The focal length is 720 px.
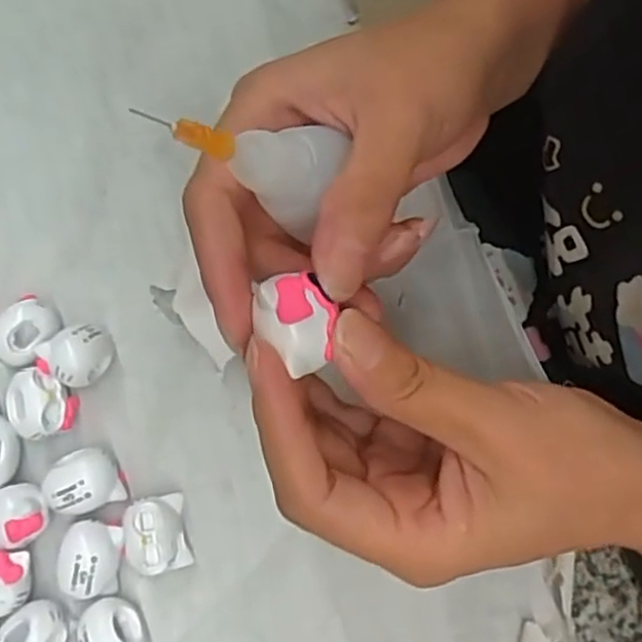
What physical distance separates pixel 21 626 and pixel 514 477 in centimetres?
17.0

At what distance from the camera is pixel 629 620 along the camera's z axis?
0.262 m

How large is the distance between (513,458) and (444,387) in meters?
0.024

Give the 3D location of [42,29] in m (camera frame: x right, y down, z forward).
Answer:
(-0.118, -0.124, 0.297)

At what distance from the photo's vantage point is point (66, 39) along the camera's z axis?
295 mm

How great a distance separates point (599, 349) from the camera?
26.6cm

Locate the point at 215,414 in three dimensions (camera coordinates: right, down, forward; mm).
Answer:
(-39, 34, 266)

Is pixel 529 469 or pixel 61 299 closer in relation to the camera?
pixel 529 469

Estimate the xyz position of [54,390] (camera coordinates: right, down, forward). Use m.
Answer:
(-0.094, 0.024, 0.255)

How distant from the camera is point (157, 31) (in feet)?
0.964

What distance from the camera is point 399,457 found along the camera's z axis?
0.686 feet

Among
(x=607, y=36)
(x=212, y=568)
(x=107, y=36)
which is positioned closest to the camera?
(x=607, y=36)

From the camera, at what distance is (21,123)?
0.944 ft

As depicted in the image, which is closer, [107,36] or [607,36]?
[607,36]

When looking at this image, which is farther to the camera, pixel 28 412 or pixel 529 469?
pixel 28 412

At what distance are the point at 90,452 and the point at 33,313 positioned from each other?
0.054m

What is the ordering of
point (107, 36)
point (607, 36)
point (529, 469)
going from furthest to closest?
point (107, 36) > point (607, 36) > point (529, 469)

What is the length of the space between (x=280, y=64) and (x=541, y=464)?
128 mm

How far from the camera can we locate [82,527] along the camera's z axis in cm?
24.8

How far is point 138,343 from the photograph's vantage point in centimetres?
27.2

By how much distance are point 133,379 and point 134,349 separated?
0.011 metres

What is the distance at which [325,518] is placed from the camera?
0.571 feet
